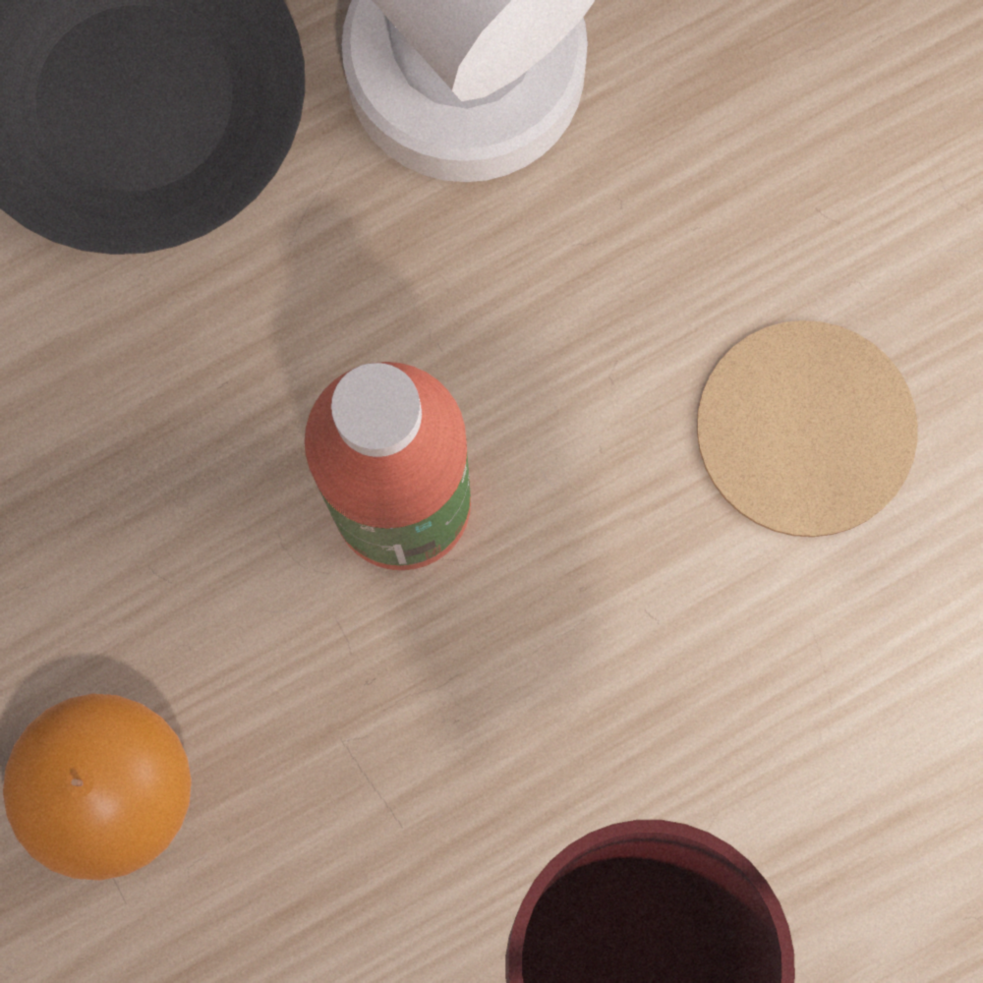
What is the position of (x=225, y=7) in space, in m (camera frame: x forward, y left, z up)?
(0.885, 0.119, 0.216)

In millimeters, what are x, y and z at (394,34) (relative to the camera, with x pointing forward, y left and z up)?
(822, 40, 189)

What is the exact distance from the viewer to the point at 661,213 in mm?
878

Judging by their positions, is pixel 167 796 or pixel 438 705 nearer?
pixel 167 796

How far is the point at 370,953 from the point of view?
0.820m

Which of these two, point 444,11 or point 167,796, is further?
point 167,796

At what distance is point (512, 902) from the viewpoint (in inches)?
32.43

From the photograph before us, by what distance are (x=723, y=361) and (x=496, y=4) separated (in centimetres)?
20.9

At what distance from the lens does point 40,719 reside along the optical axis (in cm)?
78.8

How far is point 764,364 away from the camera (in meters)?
0.861

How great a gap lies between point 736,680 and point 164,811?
0.803ft

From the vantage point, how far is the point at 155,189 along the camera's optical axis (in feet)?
2.876

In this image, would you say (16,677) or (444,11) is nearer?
(444,11)

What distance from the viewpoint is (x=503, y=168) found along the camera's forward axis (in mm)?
868

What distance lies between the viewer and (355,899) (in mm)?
824

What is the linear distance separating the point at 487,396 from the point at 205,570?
143 millimetres

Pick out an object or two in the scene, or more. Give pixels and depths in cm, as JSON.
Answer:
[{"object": "bottle", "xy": [391, 464], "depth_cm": 69.6}]

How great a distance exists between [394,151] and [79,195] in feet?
0.460
